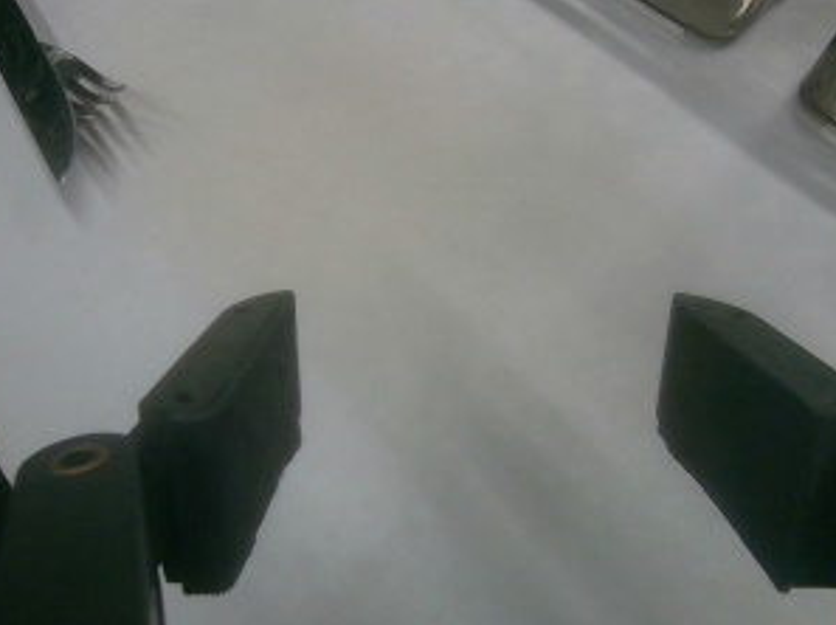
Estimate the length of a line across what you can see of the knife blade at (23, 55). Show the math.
Real size ~ 1.4 cm
Endpoints: (0, 68), (41, 47)
Size in the image = sqrt((41 - 0)**2 + (68 - 47)**2) = 46 px
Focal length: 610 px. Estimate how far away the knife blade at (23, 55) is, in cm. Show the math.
Depth = focal length * real size / size in the image = 610 * 1.4 / 46 = 18.6 cm
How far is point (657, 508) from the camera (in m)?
0.147
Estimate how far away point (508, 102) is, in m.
0.198
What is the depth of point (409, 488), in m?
0.151
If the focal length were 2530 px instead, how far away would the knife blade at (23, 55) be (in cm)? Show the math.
Depth = focal length * real size / size in the image = 2530 * 1.4 / 46 = 77.0 cm
